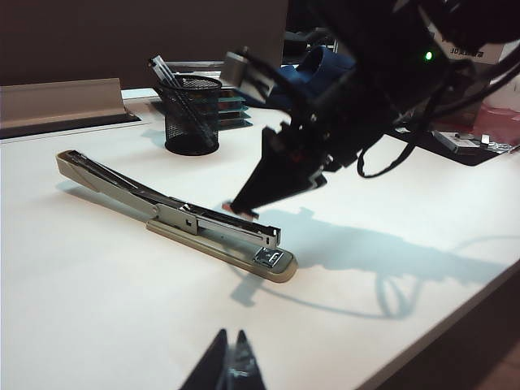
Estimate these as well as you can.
Along the tool axis, the silver magazine at pixel 231,225 sits beyond the tool tip by 22.4 cm.
